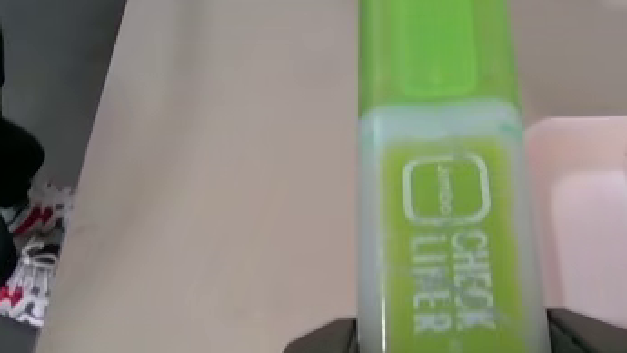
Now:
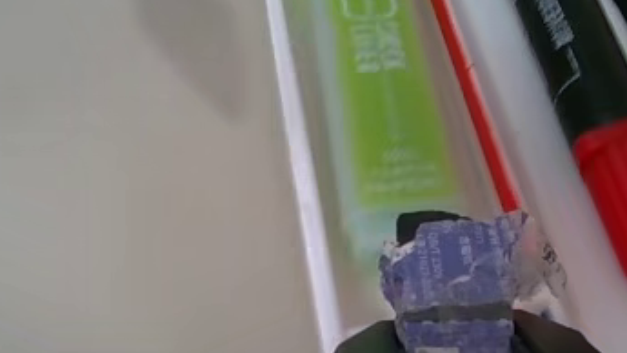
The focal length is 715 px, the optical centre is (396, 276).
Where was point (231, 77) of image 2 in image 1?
hidden
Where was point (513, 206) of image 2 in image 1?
out of view
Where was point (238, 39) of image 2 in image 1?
hidden
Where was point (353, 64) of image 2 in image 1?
hidden
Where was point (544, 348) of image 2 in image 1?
on the gripper
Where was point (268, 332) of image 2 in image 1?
out of view
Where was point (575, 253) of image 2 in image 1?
out of view
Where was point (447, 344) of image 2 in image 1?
out of view
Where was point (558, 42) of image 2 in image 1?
out of view
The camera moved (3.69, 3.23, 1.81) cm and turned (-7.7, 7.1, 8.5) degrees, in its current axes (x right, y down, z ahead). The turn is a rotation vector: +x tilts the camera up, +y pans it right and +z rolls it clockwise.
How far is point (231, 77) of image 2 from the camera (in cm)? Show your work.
Match in image 1: hidden, so can't triangulate
Depth by eye ~ 17.8 cm
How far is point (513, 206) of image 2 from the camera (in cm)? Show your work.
Match in image 1: out of view, so can't triangulate
Depth by eye ~ 14.6 cm
